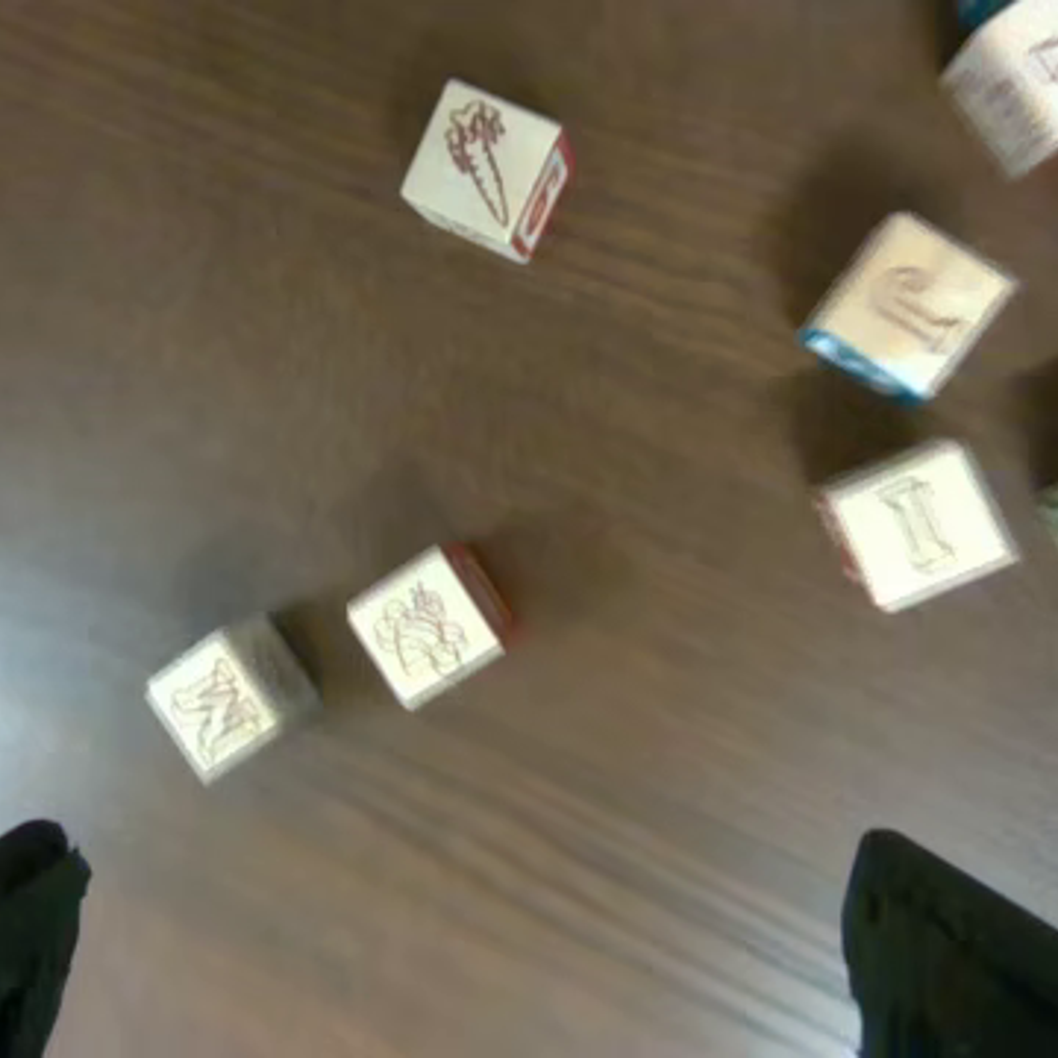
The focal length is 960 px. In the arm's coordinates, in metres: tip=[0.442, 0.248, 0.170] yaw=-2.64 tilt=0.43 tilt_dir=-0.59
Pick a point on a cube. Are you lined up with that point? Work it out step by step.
Cube: at (495, 163)
Going straight down, the gripper lands at: (590, 621)
Offset right in the image ≈ -0.022 m
Offset up in the image ≈ 0.117 m
Image right, in the arm's axes = (cos(yaw), sin(yaw)) = (cos(-2.64), sin(-2.64)) = (-0.877, -0.481)
Image up, in the arm's axes = (-sin(yaw), cos(yaw)) = (0.481, -0.877)
Move = offset right × image right + offset up × image up = -0.022 × (-0.877, -0.481) + 0.117 × (0.481, -0.877) = (0.076, -0.092) m
Target = tip + move = (0.442, 0.248) + (0.076, -0.092) = (0.518, 0.156) m
Distance to move = √(0.076² + (-0.092)²) = 0.119 m
Lined up (within 0.02 m)? 0.119 ≥ 0.02, so no
